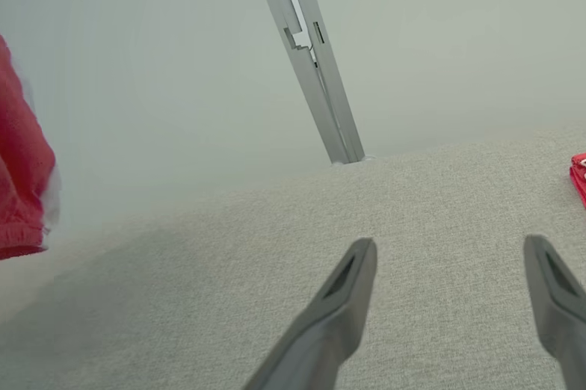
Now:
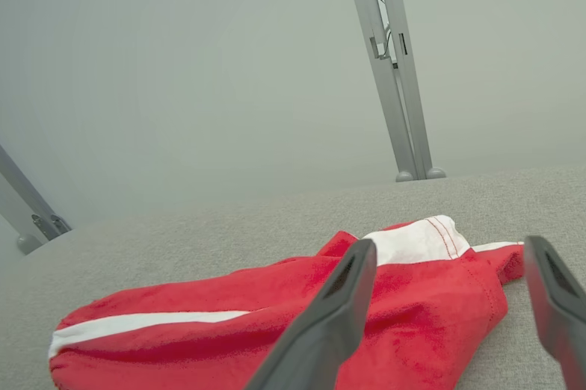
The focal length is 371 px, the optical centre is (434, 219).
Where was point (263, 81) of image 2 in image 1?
[177, 80]
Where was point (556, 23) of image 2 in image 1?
[466, 5]
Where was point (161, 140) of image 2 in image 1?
[72, 151]
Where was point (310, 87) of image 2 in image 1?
[228, 83]
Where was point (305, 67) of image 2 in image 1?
[220, 62]
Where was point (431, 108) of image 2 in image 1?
[356, 96]
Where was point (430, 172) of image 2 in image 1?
[363, 160]
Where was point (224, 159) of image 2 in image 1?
[144, 165]
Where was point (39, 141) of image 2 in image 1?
out of view
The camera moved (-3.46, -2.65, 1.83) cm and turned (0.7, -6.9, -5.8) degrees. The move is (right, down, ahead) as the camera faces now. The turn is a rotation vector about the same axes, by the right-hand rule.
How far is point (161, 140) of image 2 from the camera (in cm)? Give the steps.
In image 1: (72, 151)
Lens distortion: too large to triangulate
Depth by eye ~ 81.1 cm
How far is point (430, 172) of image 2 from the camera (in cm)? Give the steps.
In image 1: (363, 160)
Lens distortion: small
Corrected for the turn = (363, 160) rotated by (-0.7, 6.9, 5.8) degrees = (414, 161)
Disparity in x = 414 - 430 = -16 px
Pixels from centre = 414 - 434 = -20 px
Depth = (focal length * move right - pixels from centre * move ahead) / disparity = (371 * (-3.46) - (-20) * 1.83) / (-16) = (-1283.66 - (-36.6)) / (-16) = -1247.06 / (-16) = 77.9 cm
